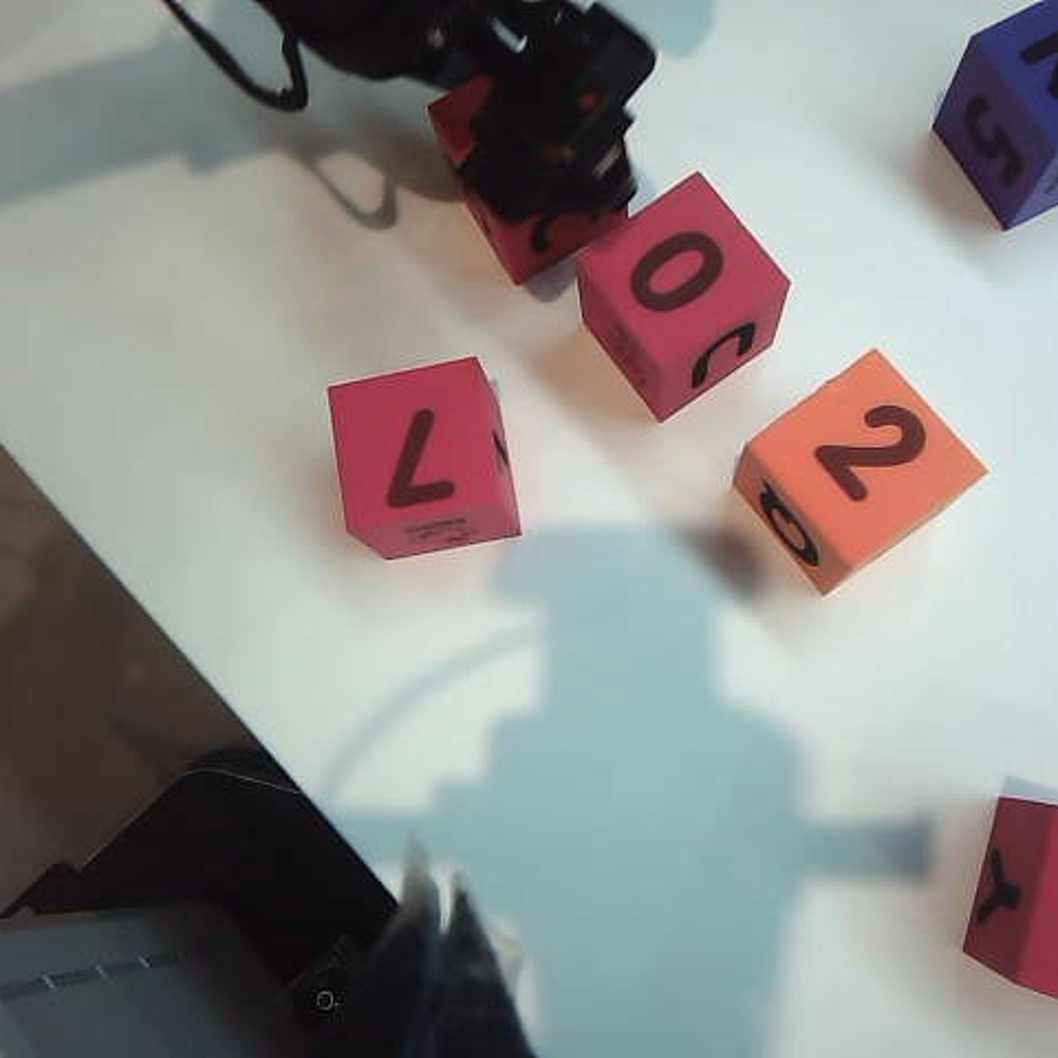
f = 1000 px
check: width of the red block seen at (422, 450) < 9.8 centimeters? yes
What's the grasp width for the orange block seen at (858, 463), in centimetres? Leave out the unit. 6.2
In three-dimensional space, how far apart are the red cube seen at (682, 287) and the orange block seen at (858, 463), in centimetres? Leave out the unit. 7.9
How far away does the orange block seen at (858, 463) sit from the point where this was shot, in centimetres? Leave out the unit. 30.3
